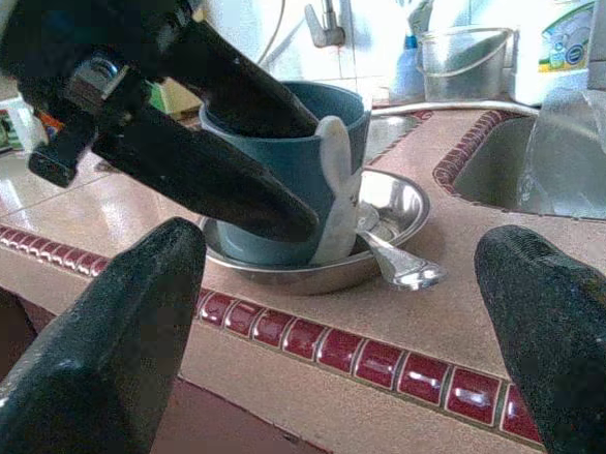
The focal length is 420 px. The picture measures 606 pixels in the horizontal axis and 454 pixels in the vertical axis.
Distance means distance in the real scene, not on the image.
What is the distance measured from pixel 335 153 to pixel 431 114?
16.95 inches

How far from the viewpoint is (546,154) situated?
0.49 meters

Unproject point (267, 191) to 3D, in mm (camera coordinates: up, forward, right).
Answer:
(12, 137, -12)

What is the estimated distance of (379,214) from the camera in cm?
26.6

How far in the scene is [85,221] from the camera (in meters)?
0.38

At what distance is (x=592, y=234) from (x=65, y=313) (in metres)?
0.26

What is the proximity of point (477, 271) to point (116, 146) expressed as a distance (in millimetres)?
102

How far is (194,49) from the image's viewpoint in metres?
0.15

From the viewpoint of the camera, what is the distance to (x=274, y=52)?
30.99 inches

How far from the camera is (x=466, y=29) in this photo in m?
0.56

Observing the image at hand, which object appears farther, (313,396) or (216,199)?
(313,396)

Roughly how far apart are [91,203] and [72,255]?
13.0cm

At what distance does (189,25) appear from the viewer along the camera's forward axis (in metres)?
0.15

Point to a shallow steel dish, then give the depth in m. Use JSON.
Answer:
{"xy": [399, 200], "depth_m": 0.258}

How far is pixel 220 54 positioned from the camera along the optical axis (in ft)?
0.50

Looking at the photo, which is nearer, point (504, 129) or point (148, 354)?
point (148, 354)

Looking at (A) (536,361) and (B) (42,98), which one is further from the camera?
(B) (42,98)

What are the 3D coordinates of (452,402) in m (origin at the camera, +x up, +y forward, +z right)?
(-0.065, 0.153, 0.055)
